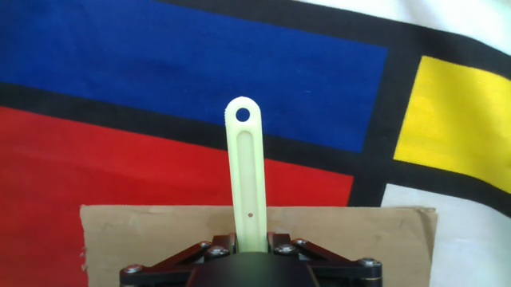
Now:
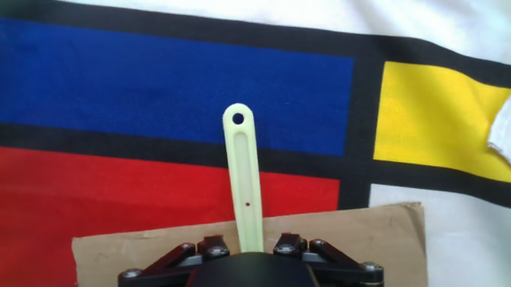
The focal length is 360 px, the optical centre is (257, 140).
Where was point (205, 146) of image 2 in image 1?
[218, 128]
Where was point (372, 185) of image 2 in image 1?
[387, 185]
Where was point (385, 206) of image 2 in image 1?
[397, 208]
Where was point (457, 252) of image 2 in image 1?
[464, 260]
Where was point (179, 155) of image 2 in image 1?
[190, 135]
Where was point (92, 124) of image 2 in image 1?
[102, 94]
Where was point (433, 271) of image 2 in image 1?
[436, 275]
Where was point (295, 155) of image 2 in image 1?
[311, 146]
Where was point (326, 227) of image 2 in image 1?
[333, 222]
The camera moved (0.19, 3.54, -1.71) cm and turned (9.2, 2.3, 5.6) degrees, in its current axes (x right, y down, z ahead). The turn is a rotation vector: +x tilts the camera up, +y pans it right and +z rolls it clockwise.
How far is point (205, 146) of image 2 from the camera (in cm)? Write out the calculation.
Same point in image 1: (218, 128)
Lens distortion: small
Without the rotation = (218, 128) rotated by (-9.2, -2.3, -5.6) degrees = (205, 191)
Parallax in y = 191 - 146 = 45 px
Pixels from centre = 191 - 140 = 51 px
Depth = (focal length * move down - pixels from centre * move ahead) / parallax = (360 * 3.54 - 51 * (-1.71)) / 45 = (1274.4 - (-87.21)) / 45 = 1361.61 / 45 = 30.3 cm
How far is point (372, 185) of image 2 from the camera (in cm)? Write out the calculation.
Same point in image 1: (387, 185)
Lens distortion: small
Without the rotation = (387, 185) rotated by (-9.2, -2.3, -5.6) degrees = (381, 232)
Parallax in y = 232 - 185 = 47 px
Pixels from centre = 232 - 140 = 92 px
Depth = (focal length * move down - pixels from centre * move ahead) / parallax = (360 * 3.54 - 92 * (-1.71)) / 47 = (1274.4 - (-157.32)) / 47 = 1431.72 / 47 = 30.5 cm
